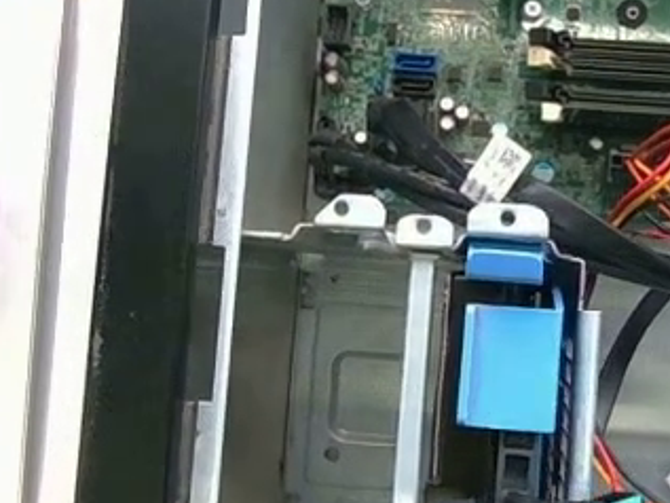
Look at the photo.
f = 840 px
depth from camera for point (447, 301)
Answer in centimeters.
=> 18.7
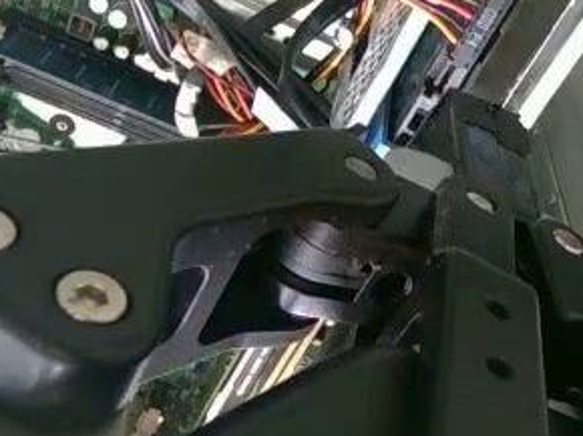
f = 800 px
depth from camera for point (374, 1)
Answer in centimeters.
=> 28.1
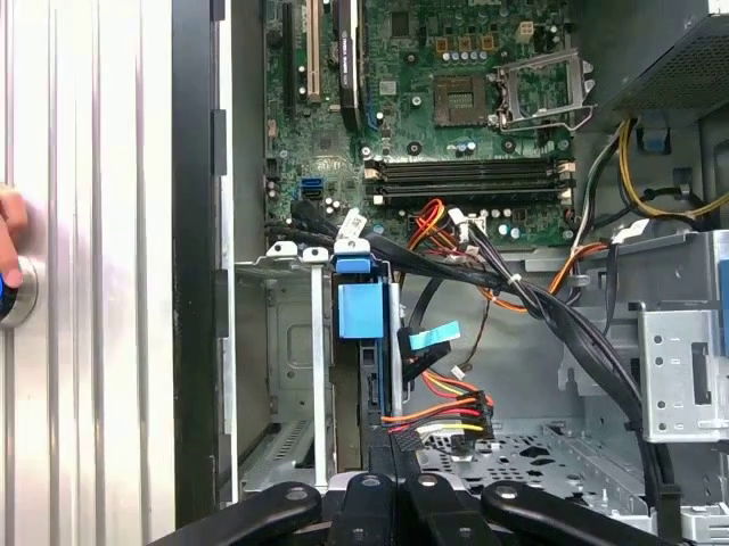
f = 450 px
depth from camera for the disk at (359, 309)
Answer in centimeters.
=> 21.8
